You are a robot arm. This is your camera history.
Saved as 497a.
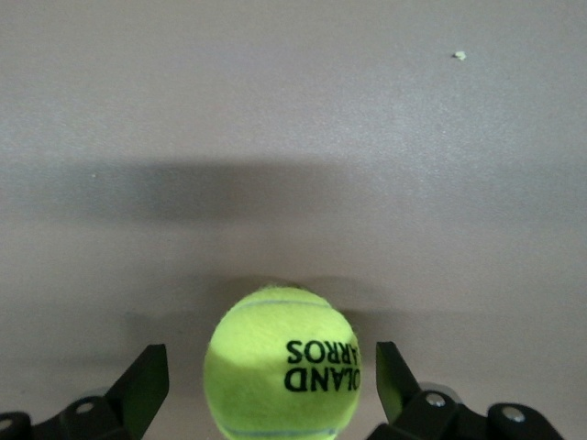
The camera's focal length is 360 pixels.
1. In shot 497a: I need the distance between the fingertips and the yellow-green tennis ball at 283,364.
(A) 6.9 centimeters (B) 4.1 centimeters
(B)
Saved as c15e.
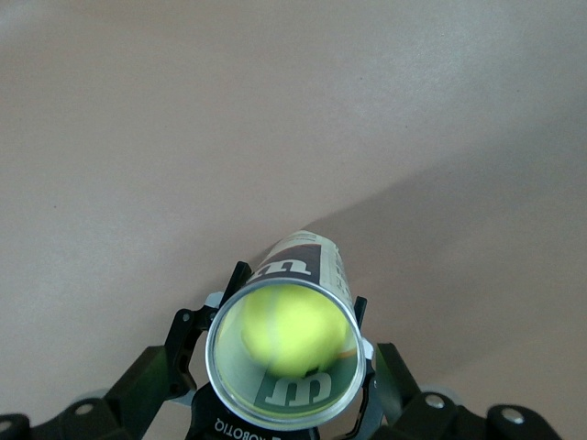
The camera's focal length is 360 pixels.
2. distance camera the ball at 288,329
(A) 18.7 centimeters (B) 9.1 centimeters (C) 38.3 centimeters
(A)
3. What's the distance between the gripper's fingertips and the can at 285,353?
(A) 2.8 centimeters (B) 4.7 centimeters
(A)
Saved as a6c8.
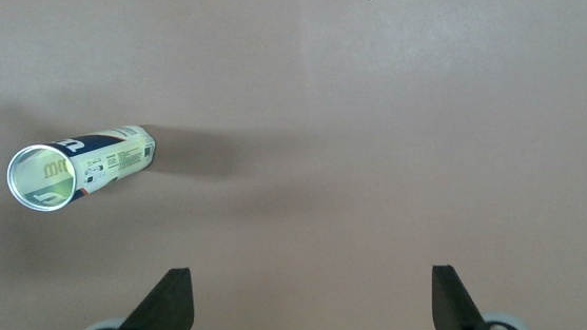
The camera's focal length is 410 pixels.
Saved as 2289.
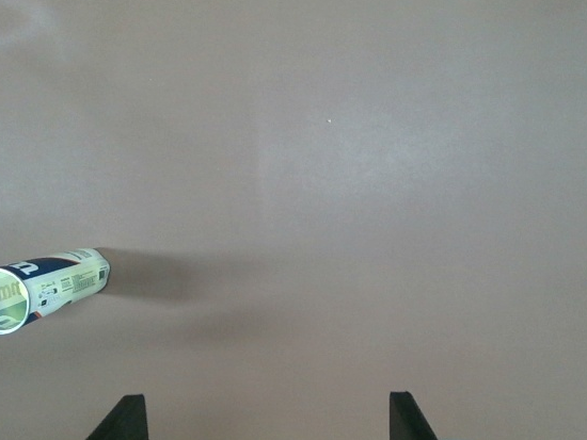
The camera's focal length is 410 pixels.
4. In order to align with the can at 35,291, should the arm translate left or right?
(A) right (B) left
(B)
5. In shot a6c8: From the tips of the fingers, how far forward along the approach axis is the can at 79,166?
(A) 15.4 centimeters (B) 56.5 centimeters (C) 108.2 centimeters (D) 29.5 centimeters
(D)
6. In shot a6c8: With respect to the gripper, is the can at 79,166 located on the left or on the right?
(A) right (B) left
(B)
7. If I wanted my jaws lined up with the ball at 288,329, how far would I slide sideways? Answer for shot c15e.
0.7 centimeters right
